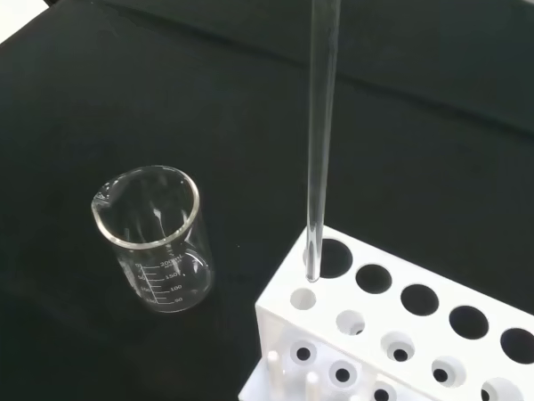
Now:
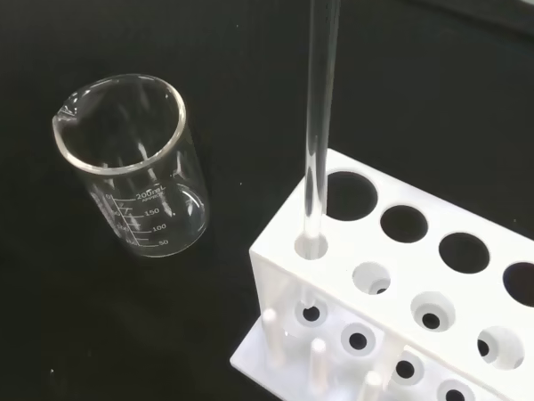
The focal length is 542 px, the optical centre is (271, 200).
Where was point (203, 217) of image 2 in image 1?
[209, 277]
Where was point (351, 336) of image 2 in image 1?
[337, 371]
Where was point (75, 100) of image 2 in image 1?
[107, 188]
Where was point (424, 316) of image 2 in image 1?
[395, 352]
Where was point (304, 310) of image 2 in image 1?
[297, 351]
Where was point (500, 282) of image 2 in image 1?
[447, 321]
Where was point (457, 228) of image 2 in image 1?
[414, 281]
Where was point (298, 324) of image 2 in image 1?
[293, 363]
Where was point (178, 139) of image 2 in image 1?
[194, 218]
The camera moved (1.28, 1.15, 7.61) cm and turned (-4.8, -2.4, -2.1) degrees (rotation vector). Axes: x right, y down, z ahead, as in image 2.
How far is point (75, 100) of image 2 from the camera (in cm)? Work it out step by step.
Match in image 1: (107, 188)
Lens distortion: small
Corrected for the turn = (107, 188) rotated by (4.8, 2.4, 2.1) degrees = (132, 137)
Shift in x = 132 - 75 = 57 px
Pixels from centre = 132 - 271 = -139 px
Depth = (focal length · move right - pixels from centre · move ahead) / shift = (542 · 1.28 - (-139) · 7.61) / 57 = (693.76 - (-1057.79)) / 57 = 1751.55 / 57 = 30.7 cm
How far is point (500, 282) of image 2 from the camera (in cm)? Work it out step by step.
Match in image 1: (447, 321)
Lens distortion: small
Corrected for the turn = (447, 321) rotated by (4.8, 2.4, 2.1) degrees = (466, 282)
Shift in x = 466 - 500 = -34 px
Pixels from centre = 466 - 271 = 195 px
Depth = (focal length · move right - pixels from centre · move ahead) / shift = (542 · 1.28 - 195 · 7.61) / (-34) = (693.76 - 1483.95) / (-34) = -790.19 / (-34) = 23.2 cm
